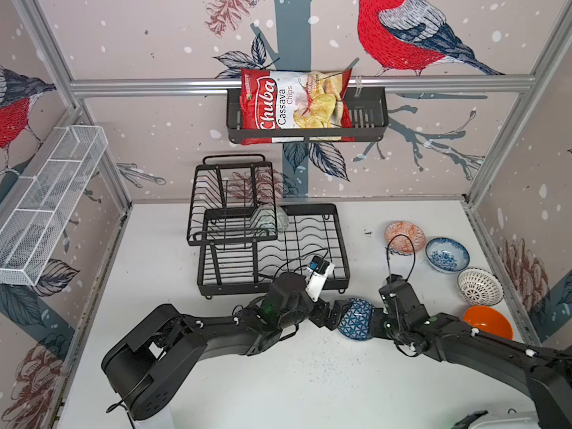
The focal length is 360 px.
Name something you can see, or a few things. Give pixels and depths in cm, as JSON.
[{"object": "blue floral ceramic bowl", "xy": [446, 253], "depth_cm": 107.7}, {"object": "red cassava chips bag", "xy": [270, 100], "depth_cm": 90.9}]
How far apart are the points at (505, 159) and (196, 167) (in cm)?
93.4
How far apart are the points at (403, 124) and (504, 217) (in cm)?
42.6
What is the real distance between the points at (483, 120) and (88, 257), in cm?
127.0
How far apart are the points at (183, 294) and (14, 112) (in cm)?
57.8
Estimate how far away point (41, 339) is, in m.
0.861
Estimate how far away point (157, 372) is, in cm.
46.7
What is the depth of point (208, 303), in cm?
99.4
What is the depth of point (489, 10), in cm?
86.0
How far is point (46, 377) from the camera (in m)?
0.869
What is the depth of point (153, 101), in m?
1.032
